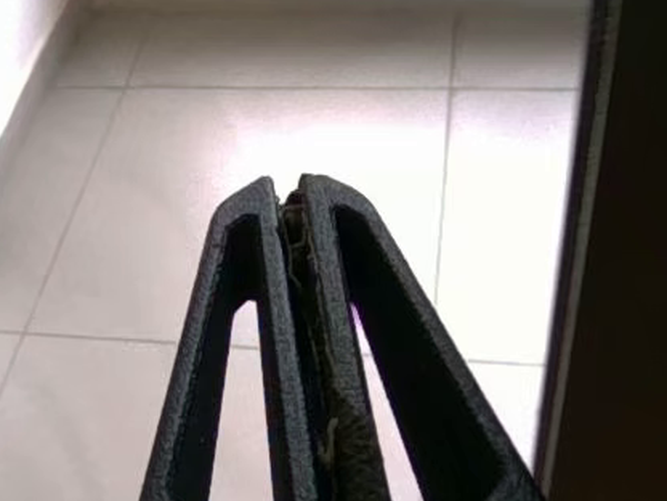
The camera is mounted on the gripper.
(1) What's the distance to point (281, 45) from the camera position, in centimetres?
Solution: 187.8 centimetres.
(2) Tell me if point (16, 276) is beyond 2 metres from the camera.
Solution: No.
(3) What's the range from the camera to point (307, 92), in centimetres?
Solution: 179.3 centimetres.
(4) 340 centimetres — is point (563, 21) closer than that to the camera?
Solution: Yes.
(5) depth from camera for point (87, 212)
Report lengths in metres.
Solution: 1.640 metres.
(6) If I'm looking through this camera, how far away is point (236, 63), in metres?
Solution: 1.854 metres.
